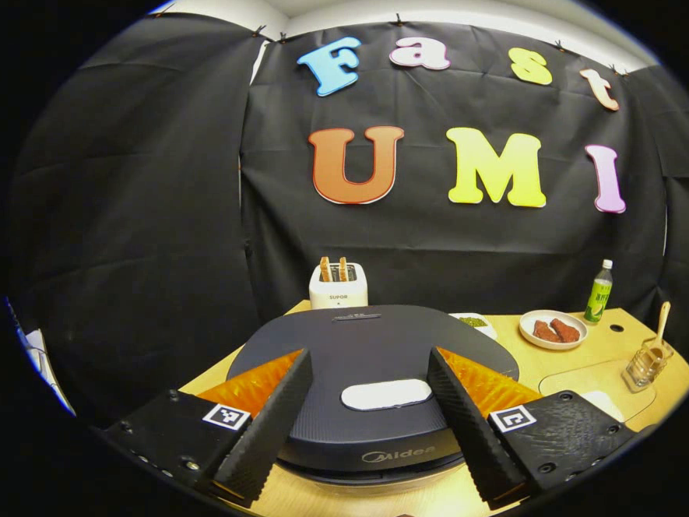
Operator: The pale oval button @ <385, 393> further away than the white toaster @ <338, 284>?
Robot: No.
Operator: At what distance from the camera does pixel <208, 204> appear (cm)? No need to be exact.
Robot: 72 centimetres.
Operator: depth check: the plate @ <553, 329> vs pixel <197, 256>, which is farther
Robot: Pixel <197, 256>.
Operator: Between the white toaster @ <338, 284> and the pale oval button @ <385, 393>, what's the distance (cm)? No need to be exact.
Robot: 39 centimetres.
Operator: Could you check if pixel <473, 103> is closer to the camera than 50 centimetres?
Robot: No.
